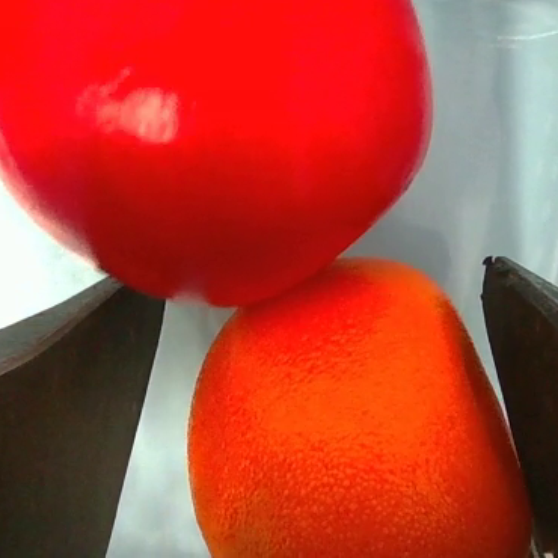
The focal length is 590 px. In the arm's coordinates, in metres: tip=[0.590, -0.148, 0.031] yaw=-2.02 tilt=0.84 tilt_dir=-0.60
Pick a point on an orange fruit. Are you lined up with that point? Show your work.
Orange fruit: at (352, 424)
Going straight down, the gripper lands at: (321, 264)
Offset right in the picture ≈ -0.004 m
Offset up in the picture ≈ -0.015 m
Picture right, in the arm's axes = (cos(yaw), sin(yaw)) = (cos(-2.02), sin(-2.02)) = (-0.434, -0.901)
Picture up, in the arm's axes = (-sin(yaw), cos(yaw)) = (0.901, -0.434)
Move = offset right × picture right + offset up × picture up = -0.004 × (-0.434, -0.901) + (-0.015) × (0.901, -0.434) = (-0.012, 0.010) m
New position = tip + move = (0.590, -0.148) + (-0.012, 0.010) = (0.578, -0.138) m
Length of the move = √((-0.012)² + 0.010²) = 0.016 m
Lined up (within 0.02 m)? 0.016 < 0.02, so yes
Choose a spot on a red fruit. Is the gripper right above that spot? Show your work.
Red fruit: at (201, 61)
Going straight down, the gripper lands at: (321, 264)
Offset right in the picture ≈ -0.026 m
Offset up in the picture ≈ 0.041 m
Picture right, in the arm's axes = (cos(yaw), sin(yaw)) = (cos(-2.02), sin(-2.02)) = (-0.434, -0.901)
Picture up, in the arm's axes = (-sin(yaw), cos(yaw)) = (0.901, -0.434)
Move = offset right × picture right + offset up × picture up = -0.026 × (-0.434, -0.901) + 0.041 × (0.901, -0.434) = (0.048, 0.006) m
New position = tip + move = (0.590, -0.148) + (0.048, 0.006) = (0.638, -0.142) m
Length of the move = √(0.048² + 0.006²) = 0.048 m
Lined up (within 0.02 m)? 0.048 ≥ 0.02, so no
